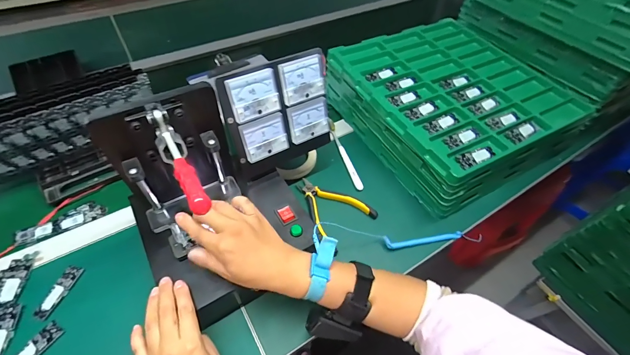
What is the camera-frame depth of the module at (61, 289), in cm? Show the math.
Opposite edges: (78, 266), (38, 318)
Physical size parallel to the image plane ≈ 9.2 cm
Size in pixels = √((78 - 38)² + (318 - 266)²) = 66 px
Focal length ≈ 300 px
Depth = focal length · physical size / size in pixels = 300 · 9.2 / 66 = 41.8 cm
